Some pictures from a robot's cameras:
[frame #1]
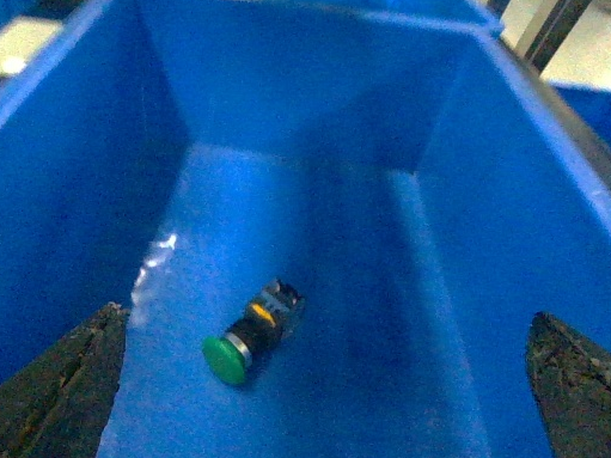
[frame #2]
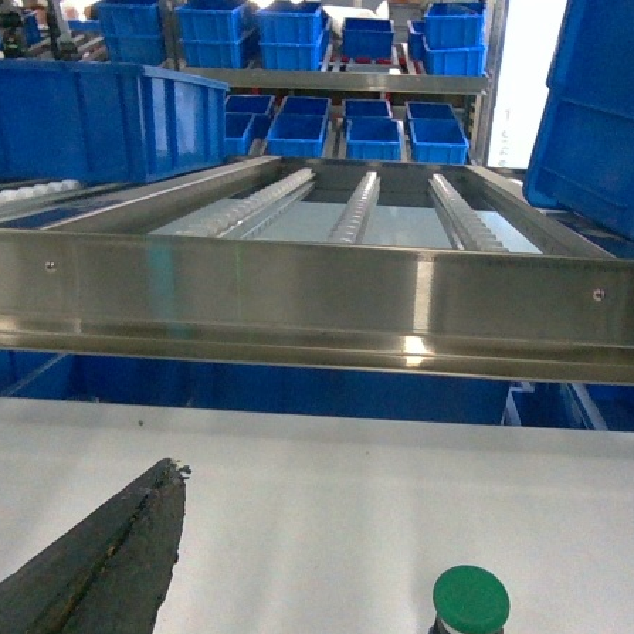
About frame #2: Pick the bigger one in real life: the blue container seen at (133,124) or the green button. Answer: The blue container
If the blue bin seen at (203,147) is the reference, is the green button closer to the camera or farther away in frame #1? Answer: Closer
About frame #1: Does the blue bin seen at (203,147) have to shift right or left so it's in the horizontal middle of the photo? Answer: Right
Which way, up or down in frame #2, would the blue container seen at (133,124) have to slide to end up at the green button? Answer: Down
